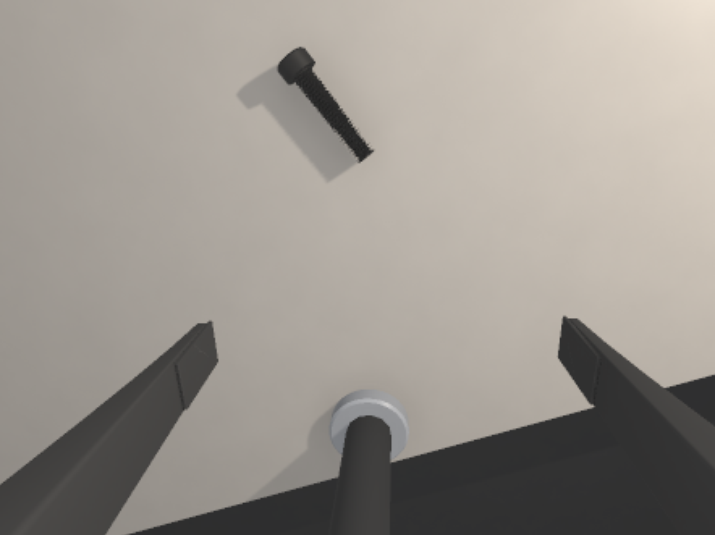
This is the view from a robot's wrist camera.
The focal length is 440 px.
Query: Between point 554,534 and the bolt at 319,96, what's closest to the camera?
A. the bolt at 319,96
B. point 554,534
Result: A. the bolt at 319,96
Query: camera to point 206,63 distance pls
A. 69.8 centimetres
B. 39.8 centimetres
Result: B. 39.8 centimetres
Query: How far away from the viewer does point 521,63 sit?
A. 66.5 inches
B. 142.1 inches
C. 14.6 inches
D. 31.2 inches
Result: C. 14.6 inches
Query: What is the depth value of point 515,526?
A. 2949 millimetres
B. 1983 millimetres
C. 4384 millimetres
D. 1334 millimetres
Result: D. 1334 millimetres
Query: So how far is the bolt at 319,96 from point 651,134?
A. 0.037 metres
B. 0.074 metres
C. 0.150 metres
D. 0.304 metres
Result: D. 0.304 metres
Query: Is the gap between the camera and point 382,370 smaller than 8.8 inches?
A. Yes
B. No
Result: B. No
